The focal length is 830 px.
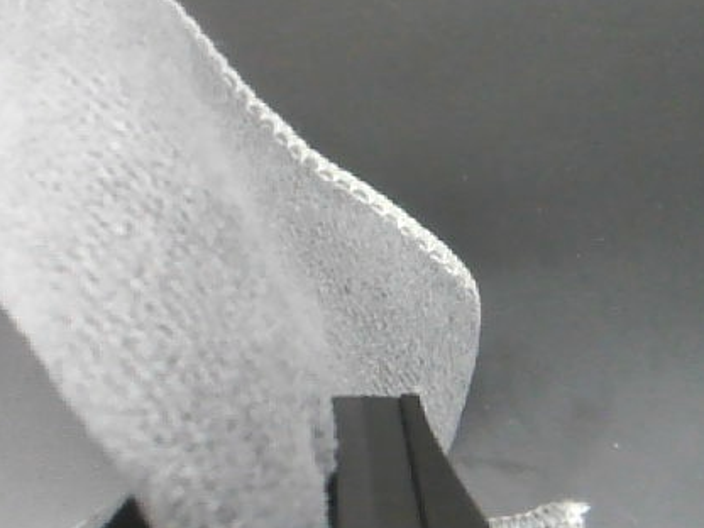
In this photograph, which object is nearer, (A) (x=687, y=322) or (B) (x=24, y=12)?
(B) (x=24, y=12)

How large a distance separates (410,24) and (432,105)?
3.0 centimetres

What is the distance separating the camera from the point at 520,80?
0.30 metres

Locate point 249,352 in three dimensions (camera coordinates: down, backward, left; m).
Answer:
(0.010, -0.092, 0.011)

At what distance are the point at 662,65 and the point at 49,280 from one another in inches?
10.68

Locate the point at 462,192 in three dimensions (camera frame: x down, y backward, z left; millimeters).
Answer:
(-26, -300, -39)

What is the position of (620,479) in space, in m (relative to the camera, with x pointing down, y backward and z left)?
(0.074, -0.297, -0.092)

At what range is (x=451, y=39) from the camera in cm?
30.3

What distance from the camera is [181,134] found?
10.6 cm

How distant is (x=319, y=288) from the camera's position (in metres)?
0.25

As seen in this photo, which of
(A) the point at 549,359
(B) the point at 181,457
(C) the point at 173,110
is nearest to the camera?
(B) the point at 181,457

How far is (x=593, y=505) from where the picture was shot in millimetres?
295

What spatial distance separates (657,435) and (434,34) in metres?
0.16

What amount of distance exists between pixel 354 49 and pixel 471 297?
3.85 inches

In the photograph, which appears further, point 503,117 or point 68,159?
point 503,117

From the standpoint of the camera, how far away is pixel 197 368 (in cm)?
8.9

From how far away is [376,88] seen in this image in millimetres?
299

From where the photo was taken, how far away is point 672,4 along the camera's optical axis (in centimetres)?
31.4

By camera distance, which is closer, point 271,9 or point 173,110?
point 173,110

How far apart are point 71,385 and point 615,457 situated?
0.25 meters

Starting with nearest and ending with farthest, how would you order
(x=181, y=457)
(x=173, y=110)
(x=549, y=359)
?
(x=181, y=457)
(x=173, y=110)
(x=549, y=359)

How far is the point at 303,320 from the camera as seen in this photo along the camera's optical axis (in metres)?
0.11
